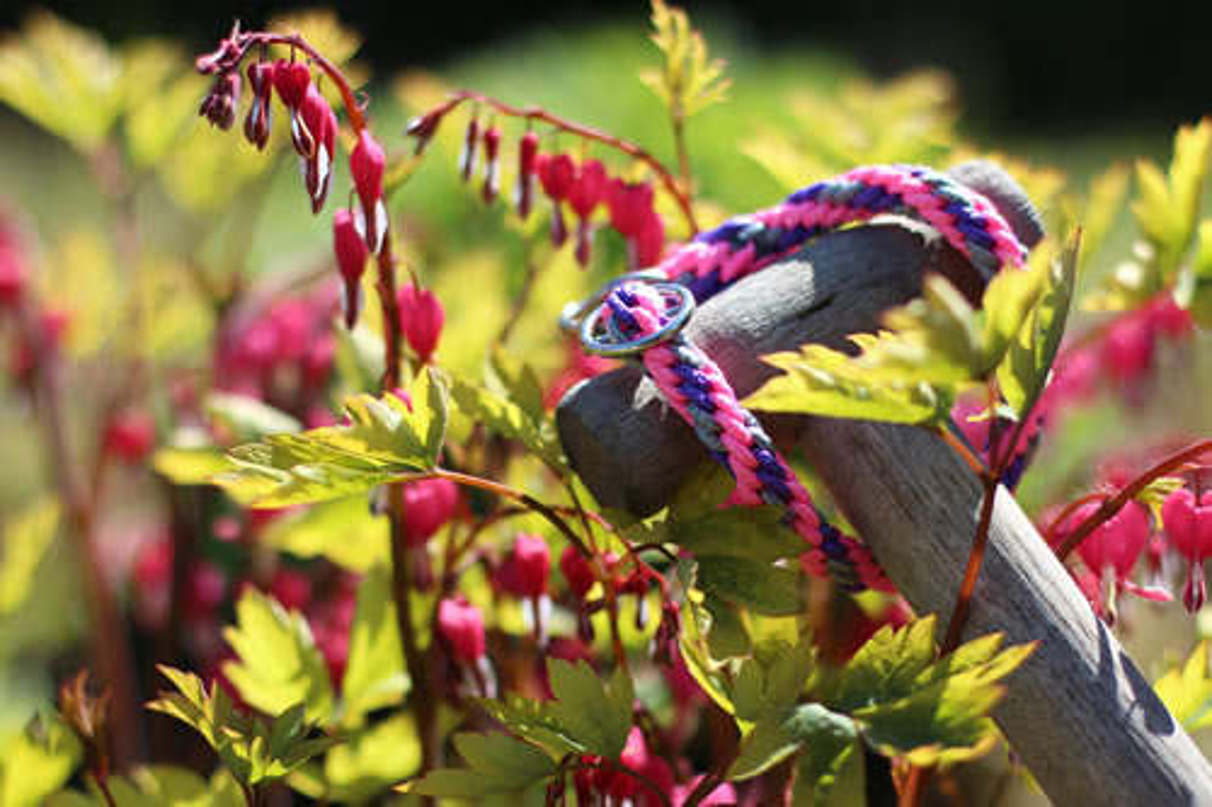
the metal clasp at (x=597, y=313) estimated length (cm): 3
